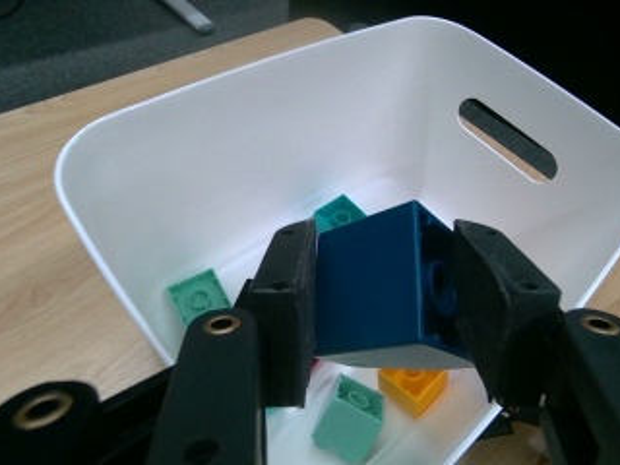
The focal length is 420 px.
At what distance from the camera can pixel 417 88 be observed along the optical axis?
30.4 centimetres

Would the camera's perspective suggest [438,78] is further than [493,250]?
Yes

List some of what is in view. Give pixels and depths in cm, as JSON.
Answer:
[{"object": "open white bin", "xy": [223, 136], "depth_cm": 23.0}, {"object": "orange block", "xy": [413, 384], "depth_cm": 24.3}]

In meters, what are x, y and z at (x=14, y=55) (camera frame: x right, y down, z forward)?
(-0.909, -0.548, 1.369)

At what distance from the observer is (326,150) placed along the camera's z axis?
306 mm

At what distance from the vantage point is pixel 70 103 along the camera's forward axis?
386 millimetres

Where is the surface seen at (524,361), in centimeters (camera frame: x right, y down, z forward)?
(3.8, 2.3, 7.2)

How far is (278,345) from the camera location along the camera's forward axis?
3.00 inches

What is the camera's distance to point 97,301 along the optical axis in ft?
0.938

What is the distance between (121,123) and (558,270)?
261 mm

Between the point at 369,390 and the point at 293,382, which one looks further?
the point at 369,390

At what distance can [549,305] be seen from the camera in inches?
2.73

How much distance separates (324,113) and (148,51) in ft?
4.687

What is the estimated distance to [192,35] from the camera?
156.3 centimetres

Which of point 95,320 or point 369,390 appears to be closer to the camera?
point 369,390

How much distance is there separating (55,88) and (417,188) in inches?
52.49

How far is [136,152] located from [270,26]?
1.714 meters

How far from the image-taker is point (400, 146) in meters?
0.341
